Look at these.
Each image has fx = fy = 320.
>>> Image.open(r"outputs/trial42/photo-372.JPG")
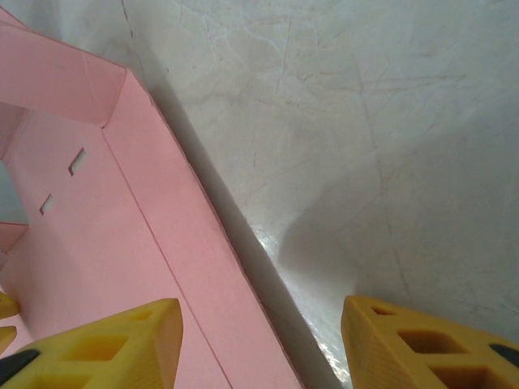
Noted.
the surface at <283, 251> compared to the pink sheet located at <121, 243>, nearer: surface at <283, 251>
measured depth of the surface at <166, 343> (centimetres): 8
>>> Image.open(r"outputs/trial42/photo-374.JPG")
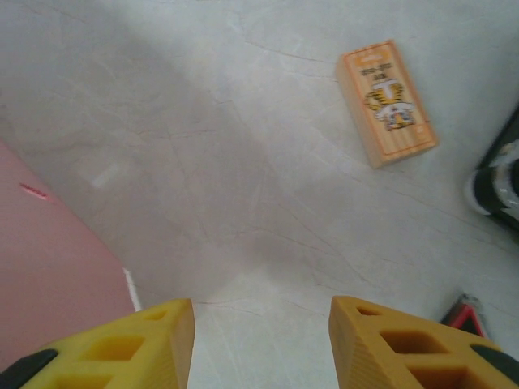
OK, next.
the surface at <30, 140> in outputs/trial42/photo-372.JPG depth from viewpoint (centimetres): 18
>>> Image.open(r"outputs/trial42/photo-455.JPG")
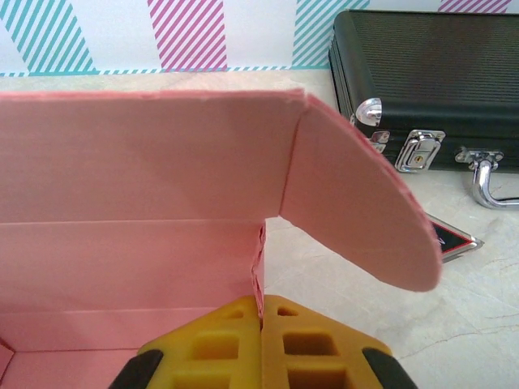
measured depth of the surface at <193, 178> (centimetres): 8
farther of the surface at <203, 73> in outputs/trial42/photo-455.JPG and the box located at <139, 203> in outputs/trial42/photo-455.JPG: surface at <203, 73> in outputs/trial42/photo-455.JPG
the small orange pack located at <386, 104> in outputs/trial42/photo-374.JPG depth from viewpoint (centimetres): 16
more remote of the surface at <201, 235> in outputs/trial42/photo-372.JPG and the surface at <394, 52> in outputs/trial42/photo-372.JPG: surface at <201, 235> in outputs/trial42/photo-372.JPG
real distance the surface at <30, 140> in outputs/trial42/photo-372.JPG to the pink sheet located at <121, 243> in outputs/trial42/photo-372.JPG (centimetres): 9
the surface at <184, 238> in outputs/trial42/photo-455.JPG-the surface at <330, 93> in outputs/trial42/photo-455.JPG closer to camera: surface at <184, 238> in outputs/trial42/photo-455.JPG
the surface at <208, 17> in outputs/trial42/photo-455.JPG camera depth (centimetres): 38
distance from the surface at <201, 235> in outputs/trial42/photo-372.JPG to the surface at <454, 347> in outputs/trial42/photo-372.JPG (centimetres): 9
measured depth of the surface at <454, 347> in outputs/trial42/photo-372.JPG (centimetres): 7
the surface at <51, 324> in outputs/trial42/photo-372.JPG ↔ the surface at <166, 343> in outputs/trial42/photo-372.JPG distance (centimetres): 17
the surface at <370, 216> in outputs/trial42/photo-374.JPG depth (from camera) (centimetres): 16
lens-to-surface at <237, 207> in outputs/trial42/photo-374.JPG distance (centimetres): 16
